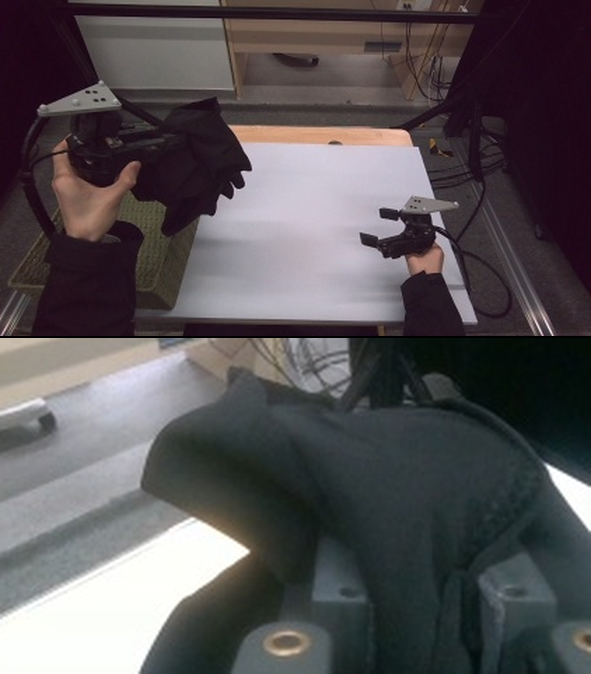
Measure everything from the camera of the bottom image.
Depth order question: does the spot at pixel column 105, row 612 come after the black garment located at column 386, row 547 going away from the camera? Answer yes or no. Yes.
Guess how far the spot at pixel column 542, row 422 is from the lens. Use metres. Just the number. 1.488
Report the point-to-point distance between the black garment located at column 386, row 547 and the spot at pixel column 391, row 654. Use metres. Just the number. 0.017
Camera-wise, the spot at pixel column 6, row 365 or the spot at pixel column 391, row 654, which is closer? spot at pixel column 391, row 654
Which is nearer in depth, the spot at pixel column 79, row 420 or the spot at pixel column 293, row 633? spot at pixel column 293, row 633
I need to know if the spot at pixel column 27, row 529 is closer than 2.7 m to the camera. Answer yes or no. Yes.
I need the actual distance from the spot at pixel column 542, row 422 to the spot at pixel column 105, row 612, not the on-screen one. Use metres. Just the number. 1.303
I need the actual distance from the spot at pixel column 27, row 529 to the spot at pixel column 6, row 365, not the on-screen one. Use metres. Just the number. 0.427
